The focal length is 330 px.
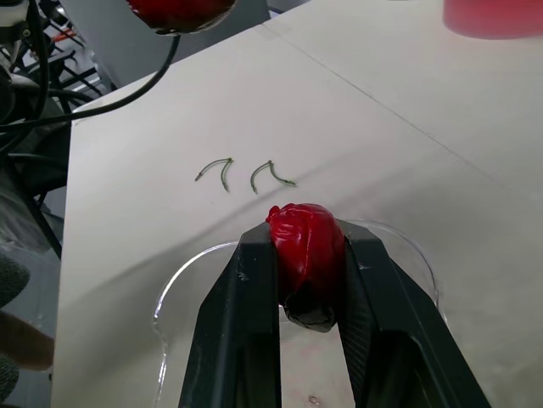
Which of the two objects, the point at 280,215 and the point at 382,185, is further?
the point at 382,185

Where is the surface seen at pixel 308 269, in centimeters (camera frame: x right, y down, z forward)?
(0.8, 1.4, 7.1)

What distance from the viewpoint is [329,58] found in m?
0.502

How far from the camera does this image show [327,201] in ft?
1.017

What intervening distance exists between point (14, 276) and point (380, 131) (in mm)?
860

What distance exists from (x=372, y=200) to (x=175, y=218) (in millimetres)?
202

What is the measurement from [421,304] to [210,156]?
0.373 m

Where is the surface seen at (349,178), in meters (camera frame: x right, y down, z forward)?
(0.075, -0.025, 0.322)

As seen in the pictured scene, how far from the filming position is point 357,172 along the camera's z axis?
12.80 inches

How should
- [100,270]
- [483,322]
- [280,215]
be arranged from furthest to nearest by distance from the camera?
1. [100,270]
2. [483,322]
3. [280,215]

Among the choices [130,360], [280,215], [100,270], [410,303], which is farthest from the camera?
[100,270]

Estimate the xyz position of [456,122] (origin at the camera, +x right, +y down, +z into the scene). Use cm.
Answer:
(19.0, -8.4, 33.6)

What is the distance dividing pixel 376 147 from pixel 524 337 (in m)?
0.207

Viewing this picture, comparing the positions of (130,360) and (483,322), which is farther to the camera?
(130,360)

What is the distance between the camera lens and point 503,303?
8.13 inches

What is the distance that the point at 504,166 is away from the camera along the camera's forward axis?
283mm

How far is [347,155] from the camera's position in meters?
0.345

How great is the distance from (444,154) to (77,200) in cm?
44.1

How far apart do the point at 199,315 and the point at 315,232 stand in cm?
3.0

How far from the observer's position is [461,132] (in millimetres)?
324

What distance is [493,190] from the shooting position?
0.269 metres

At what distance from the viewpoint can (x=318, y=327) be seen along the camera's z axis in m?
0.079
